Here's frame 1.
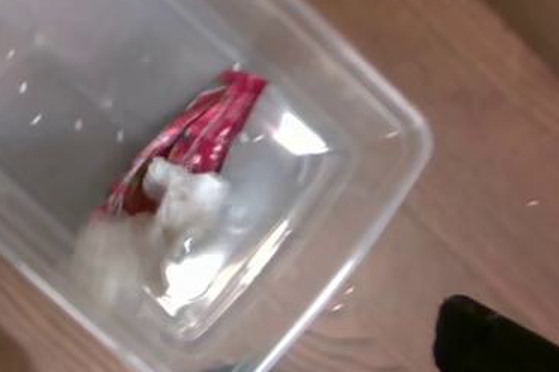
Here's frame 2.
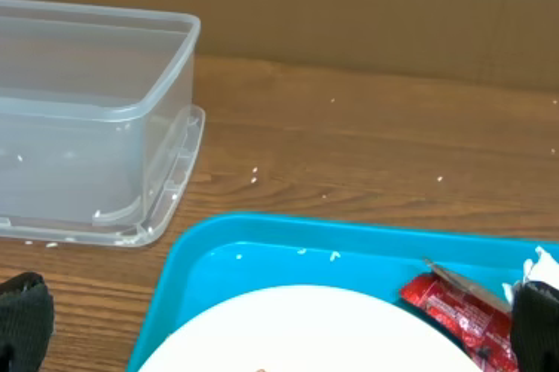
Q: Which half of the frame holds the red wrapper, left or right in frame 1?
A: Left
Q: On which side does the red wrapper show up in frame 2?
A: Right
